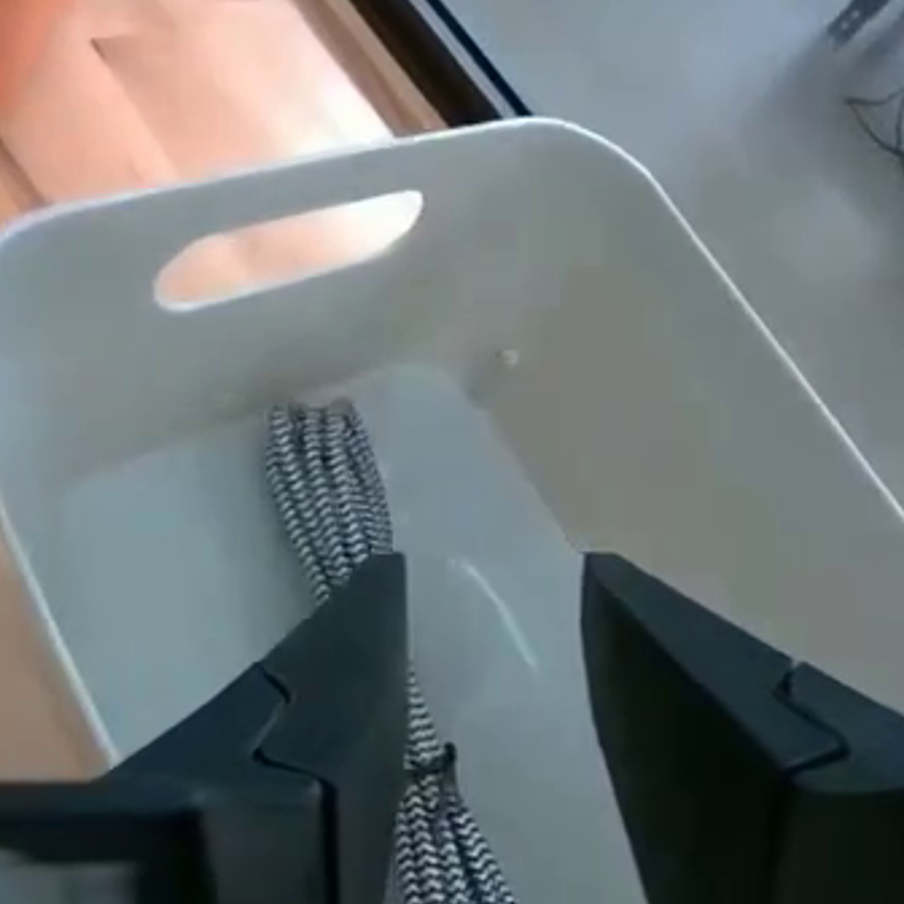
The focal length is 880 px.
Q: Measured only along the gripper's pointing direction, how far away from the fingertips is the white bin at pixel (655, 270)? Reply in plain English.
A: Along the tool axis, the white bin at pixel (655, 270) sits beyond the tool tip by 92 mm.
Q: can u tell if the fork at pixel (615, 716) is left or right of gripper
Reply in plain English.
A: I'd need a view that shows the fork, and this one doesn't.
